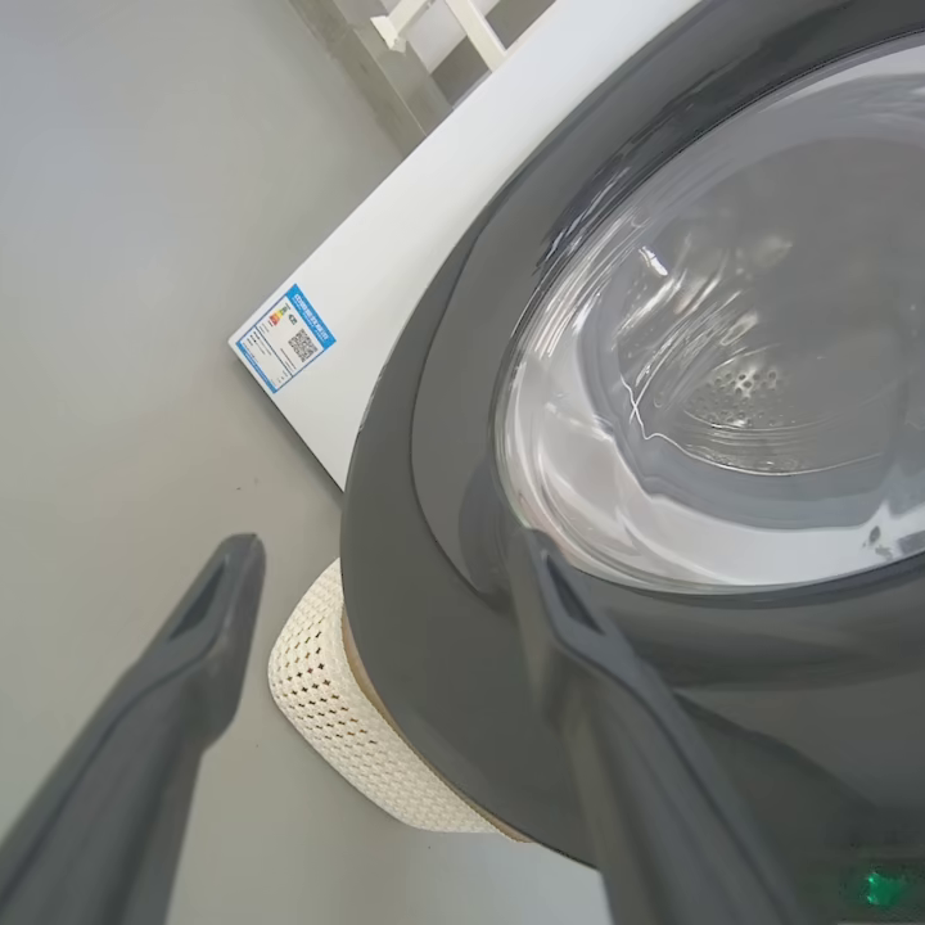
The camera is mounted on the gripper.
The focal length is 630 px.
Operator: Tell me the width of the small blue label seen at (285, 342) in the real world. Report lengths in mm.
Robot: The small blue label seen at (285, 342): about 67 mm.
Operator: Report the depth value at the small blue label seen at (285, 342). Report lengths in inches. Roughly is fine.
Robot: It's 25 in away.
